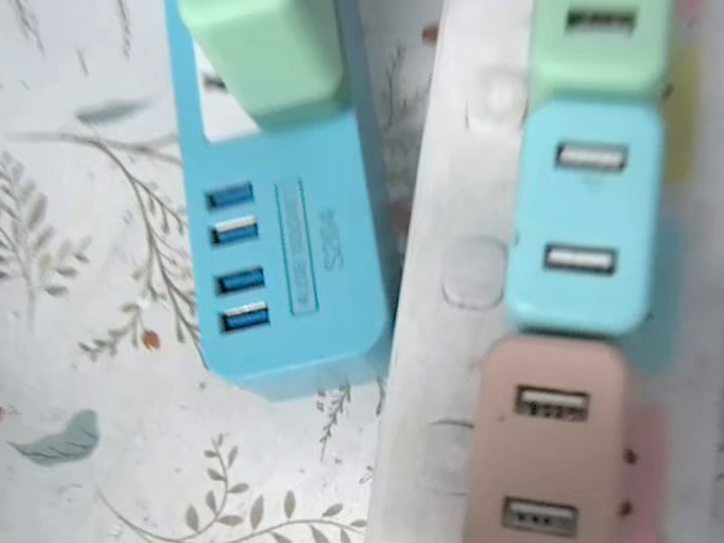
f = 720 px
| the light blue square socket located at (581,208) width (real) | 24 mm. |
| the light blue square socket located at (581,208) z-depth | 128 mm. |
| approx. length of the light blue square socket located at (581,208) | 40 mm. |
